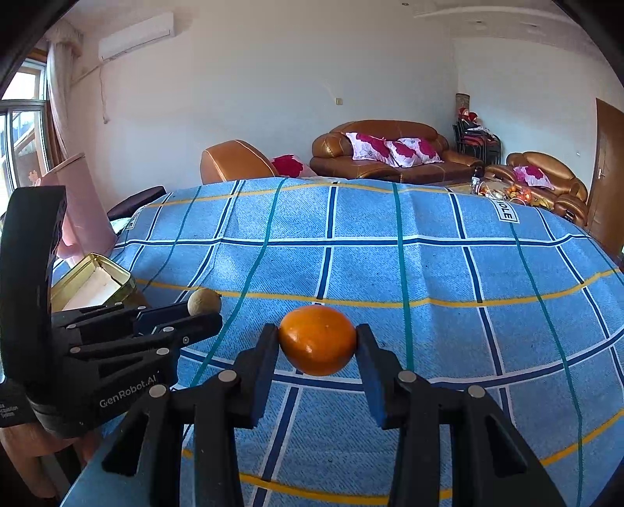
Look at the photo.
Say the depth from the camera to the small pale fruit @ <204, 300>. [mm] 164 mm
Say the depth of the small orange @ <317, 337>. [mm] 99 mm
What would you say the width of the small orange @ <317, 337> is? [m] 0.032 m
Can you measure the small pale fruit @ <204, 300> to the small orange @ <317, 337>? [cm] 10.6 cm
